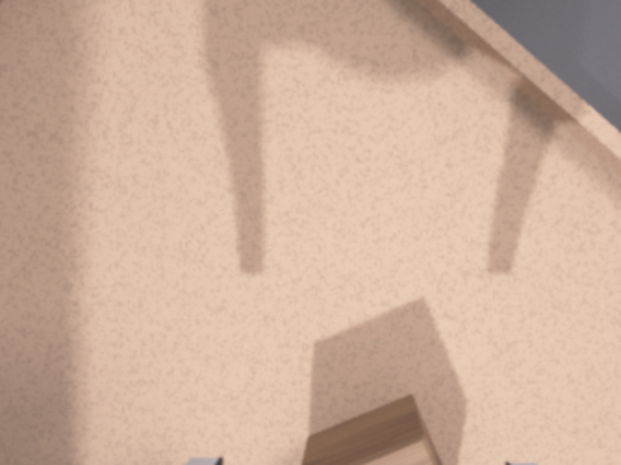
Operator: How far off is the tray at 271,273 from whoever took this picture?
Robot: Around 19cm
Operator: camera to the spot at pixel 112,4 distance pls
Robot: Around 19cm
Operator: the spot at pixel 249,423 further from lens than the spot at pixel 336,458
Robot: Yes
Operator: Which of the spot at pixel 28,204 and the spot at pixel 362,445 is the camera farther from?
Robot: The spot at pixel 28,204
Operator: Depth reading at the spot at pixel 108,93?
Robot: Around 19cm
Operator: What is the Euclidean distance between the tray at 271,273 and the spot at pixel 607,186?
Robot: Around 11cm
